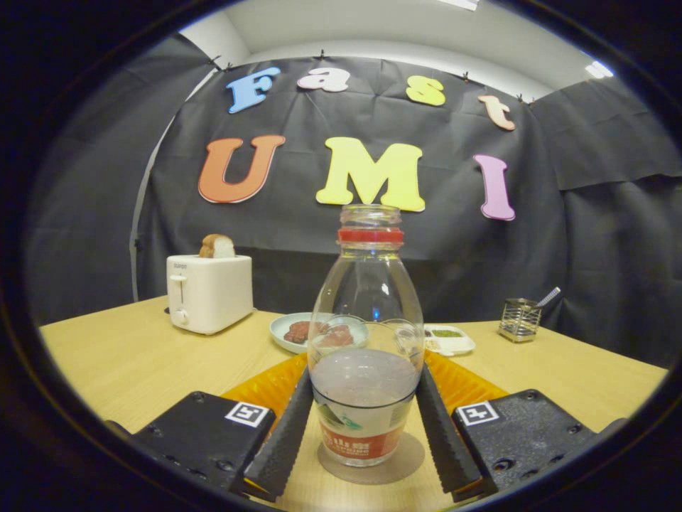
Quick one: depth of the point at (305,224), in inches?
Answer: Approx. 26.6 inches.
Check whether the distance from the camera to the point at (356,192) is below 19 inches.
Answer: No.
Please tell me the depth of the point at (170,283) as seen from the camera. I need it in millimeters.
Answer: Approx. 352 millimeters.
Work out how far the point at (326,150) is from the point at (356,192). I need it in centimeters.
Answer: Approx. 20.9 centimeters.
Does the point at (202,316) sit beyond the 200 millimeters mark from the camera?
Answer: Yes.
